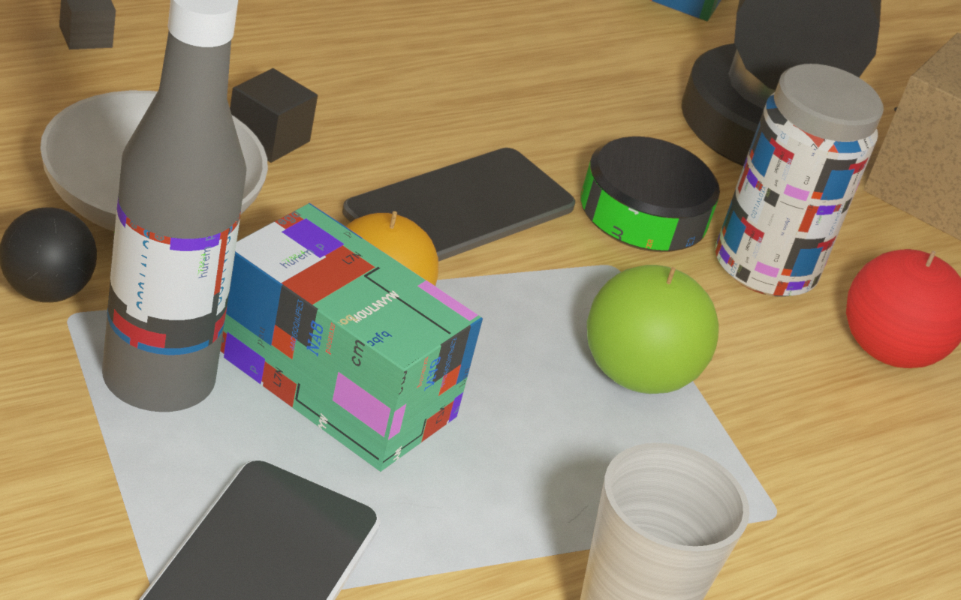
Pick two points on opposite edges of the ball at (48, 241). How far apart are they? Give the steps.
Actual size: about 5.1 cm
Opposite edges: (48, 207), (48, 302)
Size in pixels = 302 - 207 = 95 px
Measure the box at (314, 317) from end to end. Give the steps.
Actual size: about 14.4 cm
Opposite edges: (233, 263), (457, 412)
Size in pixels = sqrt((457 - 233)^2 + (412 - 263)^2) = 269 px
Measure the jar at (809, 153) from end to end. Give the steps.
Actual size: about 14.5 cm
Opposite edges: (759, 293), (840, 69)
Size in pixels = sqrt((840 - 759)^2 + (293 - 69)^2) = 238 px
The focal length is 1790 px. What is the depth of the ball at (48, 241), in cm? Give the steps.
Distance = focal length * actual size / size in pixels = 1790 * 5.1 / 95 = 96.1 cm
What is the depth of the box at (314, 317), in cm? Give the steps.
Distance = focal length * actual size / size in pixels = 1790 * 14.4 / 269 = 95.8 cm
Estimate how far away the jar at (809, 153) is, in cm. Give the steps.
Distance = focal length * actual size / size in pixels = 1790 * 14.5 / 238 = 109.1 cm
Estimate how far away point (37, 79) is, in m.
1.140
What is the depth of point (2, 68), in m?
1.141
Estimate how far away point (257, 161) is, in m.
1.069
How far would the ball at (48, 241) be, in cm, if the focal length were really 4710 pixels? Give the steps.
Distance = focal length * actual size / size in pixels = 4710 * 5.1 / 95 = 252.9 cm
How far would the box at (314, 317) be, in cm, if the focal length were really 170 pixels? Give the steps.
Distance = focal length * actual size / size in pixels = 170 * 14.4 / 269 = 9.1 cm
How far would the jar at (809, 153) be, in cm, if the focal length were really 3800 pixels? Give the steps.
Distance = focal length * actual size / size in pixels = 3800 * 14.5 / 238 = 231.5 cm
